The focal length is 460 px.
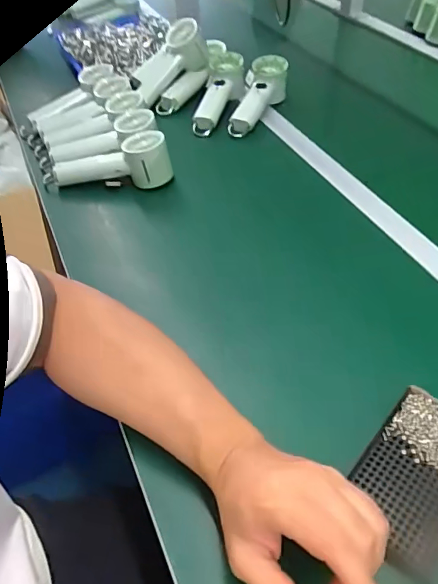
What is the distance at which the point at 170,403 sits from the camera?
15.33 inches

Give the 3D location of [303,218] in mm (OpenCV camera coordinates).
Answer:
(123, -107, 676)

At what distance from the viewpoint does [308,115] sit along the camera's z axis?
42.24 inches

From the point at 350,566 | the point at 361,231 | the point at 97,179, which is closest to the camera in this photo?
the point at 350,566

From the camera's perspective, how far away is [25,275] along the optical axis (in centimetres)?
41.8

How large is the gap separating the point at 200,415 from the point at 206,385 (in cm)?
3.0

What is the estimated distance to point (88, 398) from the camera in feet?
1.42

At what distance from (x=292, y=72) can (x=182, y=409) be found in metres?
0.86

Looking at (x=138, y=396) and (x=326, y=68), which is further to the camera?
(x=326, y=68)

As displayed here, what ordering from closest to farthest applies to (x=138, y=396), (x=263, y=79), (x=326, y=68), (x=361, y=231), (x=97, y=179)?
(x=138, y=396)
(x=361, y=231)
(x=97, y=179)
(x=263, y=79)
(x=326, y=68)

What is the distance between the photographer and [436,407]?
422 mm

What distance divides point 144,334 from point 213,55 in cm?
65.6

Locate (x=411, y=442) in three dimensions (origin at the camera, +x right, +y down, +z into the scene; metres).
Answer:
(0.169, 0.132, 0.408)

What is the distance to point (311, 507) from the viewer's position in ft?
0.97

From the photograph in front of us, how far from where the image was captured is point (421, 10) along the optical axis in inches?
41.26

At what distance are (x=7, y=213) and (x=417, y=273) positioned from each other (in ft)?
2.03

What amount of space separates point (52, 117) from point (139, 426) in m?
0.60

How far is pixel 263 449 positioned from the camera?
373mm

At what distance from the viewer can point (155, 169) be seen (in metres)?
0.67

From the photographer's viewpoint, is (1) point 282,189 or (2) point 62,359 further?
(1) point 282,189

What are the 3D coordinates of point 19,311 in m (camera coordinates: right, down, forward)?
(-0.171, 0.017, 0.398)

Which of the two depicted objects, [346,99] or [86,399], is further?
[346,99]

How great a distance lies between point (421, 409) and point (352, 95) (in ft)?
2.49
